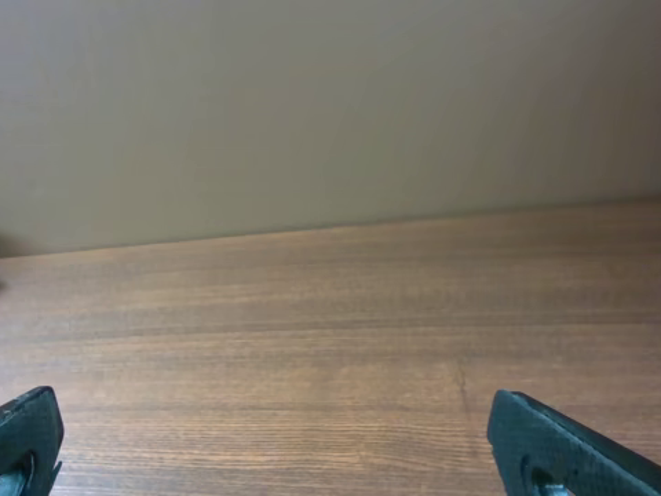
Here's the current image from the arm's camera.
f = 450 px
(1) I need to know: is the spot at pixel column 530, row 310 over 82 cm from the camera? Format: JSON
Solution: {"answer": false}
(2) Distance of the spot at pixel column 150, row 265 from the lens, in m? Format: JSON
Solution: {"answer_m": 0.589}
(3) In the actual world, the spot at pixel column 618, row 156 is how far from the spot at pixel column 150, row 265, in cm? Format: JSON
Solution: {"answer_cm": 61.4}
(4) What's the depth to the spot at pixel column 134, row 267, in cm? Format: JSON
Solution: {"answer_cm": 58.6}
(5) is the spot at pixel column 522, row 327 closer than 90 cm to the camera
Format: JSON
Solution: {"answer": true}
